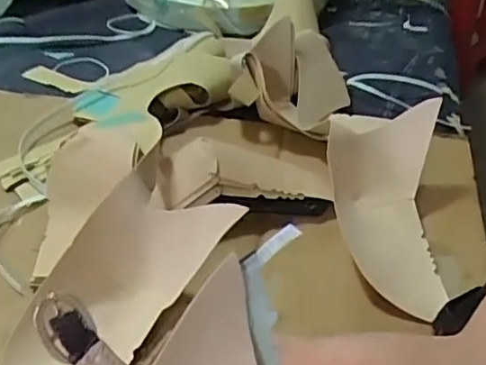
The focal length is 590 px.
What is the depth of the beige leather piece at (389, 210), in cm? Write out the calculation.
Edges: (417, 104), (425, 321)
Real size ≈ 13.6 cm
Apparent size = sqrt((425 - 417)^2 + (321 - 104)^2) = 217 px
Depth = focal length * real size / apparent size = 590 * 13.6 / 217 = 37.0 cm
